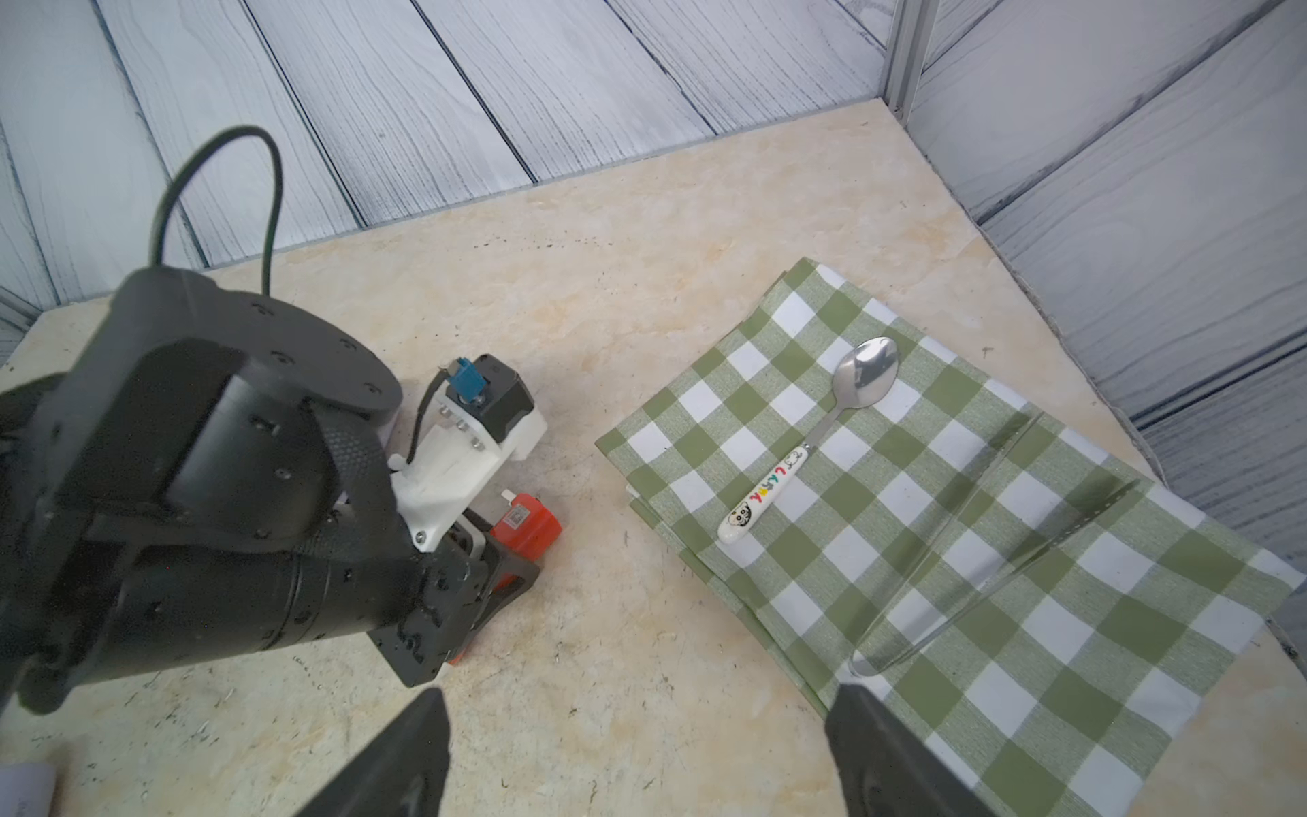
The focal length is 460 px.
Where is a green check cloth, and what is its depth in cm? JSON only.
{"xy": [1050, 693], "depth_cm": 22.9}
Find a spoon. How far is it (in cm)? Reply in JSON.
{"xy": [868, 367], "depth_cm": 30.6}
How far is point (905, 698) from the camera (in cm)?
23.9
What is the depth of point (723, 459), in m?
0.32
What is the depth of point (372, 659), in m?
0.31
